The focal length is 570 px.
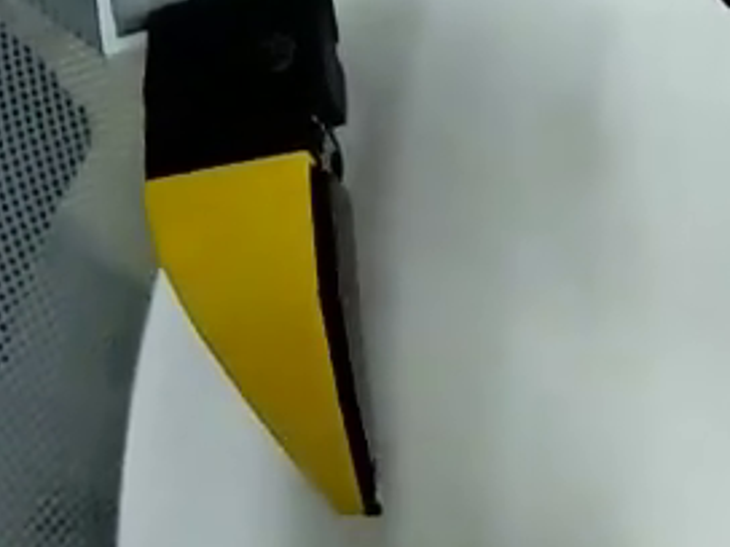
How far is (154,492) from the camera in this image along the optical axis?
144mm

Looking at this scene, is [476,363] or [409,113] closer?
[476,363]

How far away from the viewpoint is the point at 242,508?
0.135 m

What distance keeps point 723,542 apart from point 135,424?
0.160 meters

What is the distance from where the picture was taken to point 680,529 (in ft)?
0.339

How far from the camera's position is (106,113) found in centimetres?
20.0

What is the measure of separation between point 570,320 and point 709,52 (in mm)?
113

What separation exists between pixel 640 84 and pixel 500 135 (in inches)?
1.93

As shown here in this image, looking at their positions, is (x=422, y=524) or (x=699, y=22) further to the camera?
(x=699, y=22)

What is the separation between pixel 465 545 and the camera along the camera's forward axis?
11.7 cm

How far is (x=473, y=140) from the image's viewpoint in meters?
0.162

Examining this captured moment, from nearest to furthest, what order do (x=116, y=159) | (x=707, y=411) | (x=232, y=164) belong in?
(x=232, y=164), (x=707, y=411), (x=116, y=159)

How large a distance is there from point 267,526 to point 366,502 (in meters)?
0.073

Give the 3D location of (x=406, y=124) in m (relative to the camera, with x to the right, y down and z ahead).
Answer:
(0.011, -0.046, 0.171)

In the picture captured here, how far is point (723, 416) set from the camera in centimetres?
11.1

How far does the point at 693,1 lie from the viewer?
0.170 meters

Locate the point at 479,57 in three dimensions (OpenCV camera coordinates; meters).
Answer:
(0.034, -0.072, 0.177)

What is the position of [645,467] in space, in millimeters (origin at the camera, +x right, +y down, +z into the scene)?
(63, 44, 112)

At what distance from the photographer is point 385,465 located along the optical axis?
13.0cm

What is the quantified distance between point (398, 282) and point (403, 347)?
0.018m

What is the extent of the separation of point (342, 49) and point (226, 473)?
144 mm

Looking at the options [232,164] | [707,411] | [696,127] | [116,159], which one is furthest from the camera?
[116,159]
